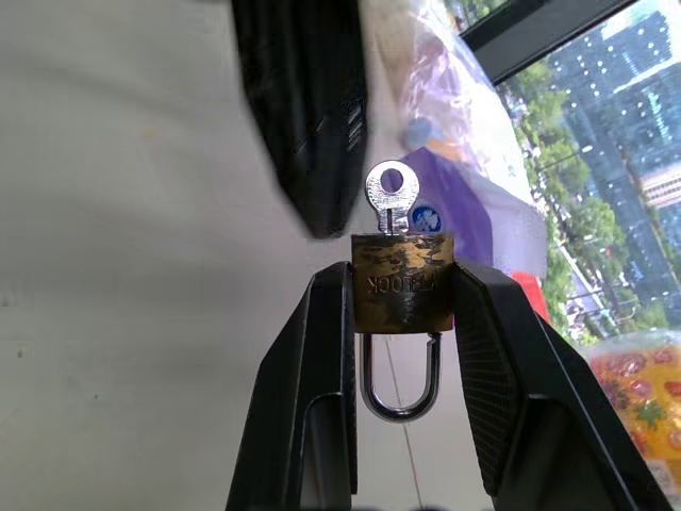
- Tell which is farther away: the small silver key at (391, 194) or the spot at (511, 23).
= spot at (511, 23)
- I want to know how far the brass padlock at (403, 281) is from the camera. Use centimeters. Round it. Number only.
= 9
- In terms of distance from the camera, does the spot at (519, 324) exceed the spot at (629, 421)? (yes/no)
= no
